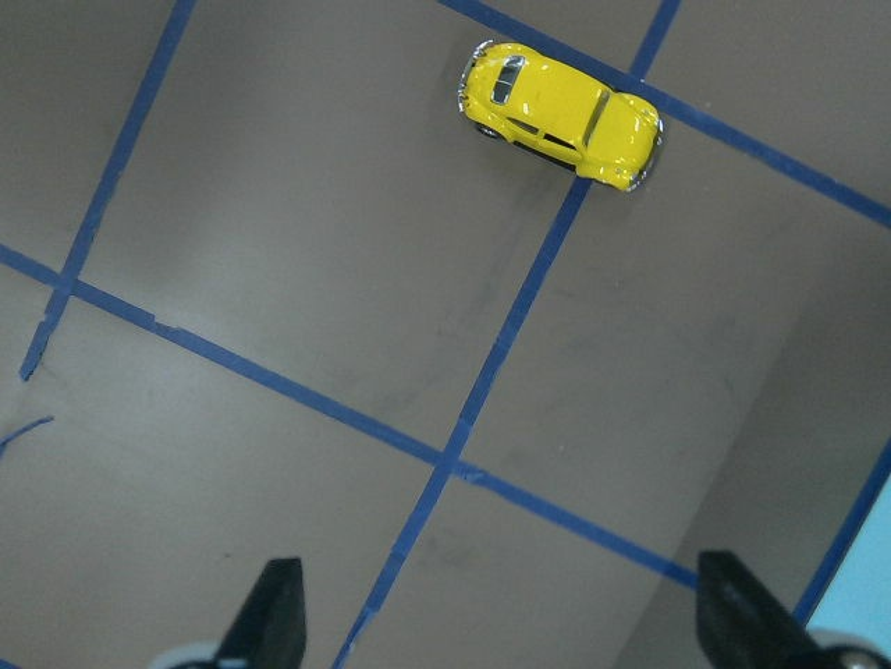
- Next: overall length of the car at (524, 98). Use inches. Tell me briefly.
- In the real world, the longest dimension of the car at (524, 98) is about 4.5 in.
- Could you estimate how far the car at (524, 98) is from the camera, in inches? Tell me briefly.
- The camera sees the car at (524, 98) at a depth of 13.1 in.
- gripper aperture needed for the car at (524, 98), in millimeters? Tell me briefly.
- From the image, the width of the car at (524, 98) is estimated at 46 mm.
